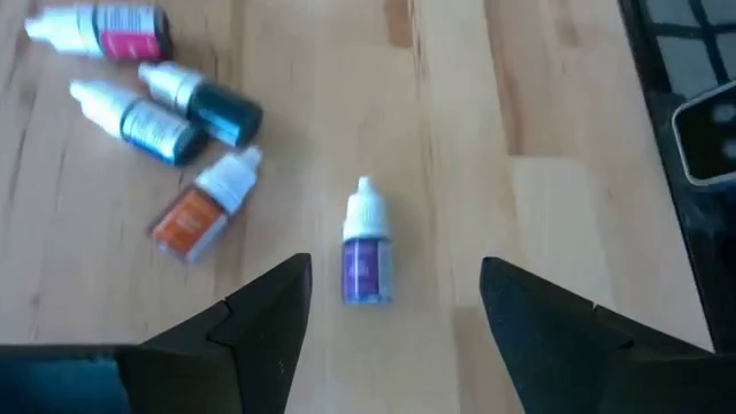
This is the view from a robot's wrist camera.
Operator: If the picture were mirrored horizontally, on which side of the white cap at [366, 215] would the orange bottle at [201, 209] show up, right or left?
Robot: right
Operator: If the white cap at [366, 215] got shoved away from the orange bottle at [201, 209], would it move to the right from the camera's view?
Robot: yes
